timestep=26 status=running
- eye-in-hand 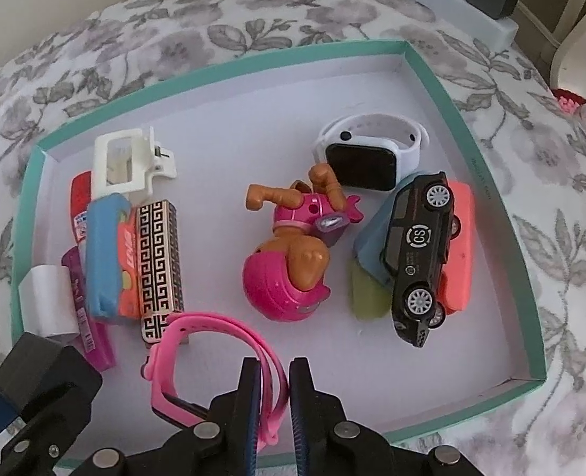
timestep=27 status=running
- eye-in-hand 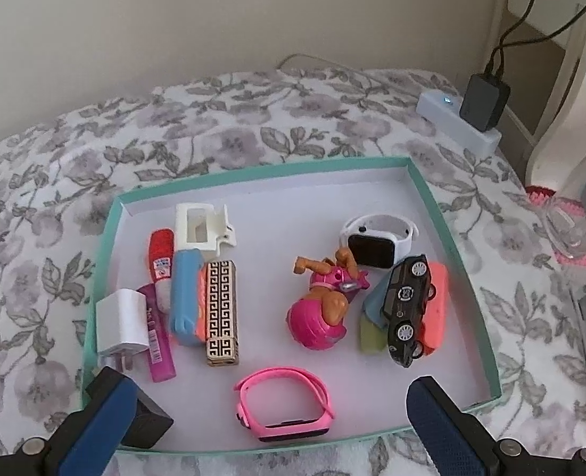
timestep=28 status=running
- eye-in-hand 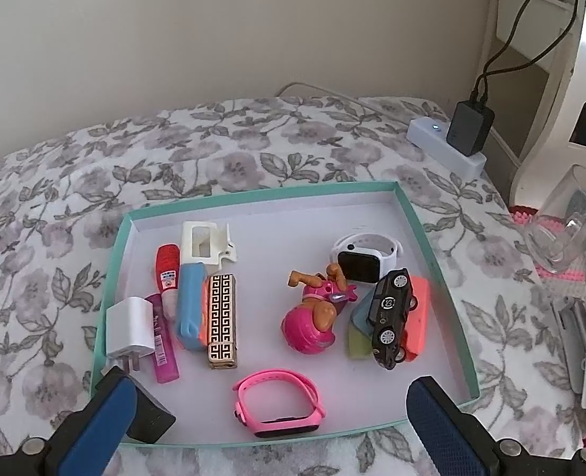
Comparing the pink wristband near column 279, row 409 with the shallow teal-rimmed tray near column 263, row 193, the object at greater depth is the shallow teal-rimmed tray.
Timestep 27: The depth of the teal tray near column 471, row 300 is 21.7cm.
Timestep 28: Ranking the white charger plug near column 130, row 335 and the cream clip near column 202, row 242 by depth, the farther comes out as the cream clip.
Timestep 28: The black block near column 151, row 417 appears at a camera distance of 17.9cm.
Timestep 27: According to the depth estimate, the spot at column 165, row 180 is 32.7cm from the camera.
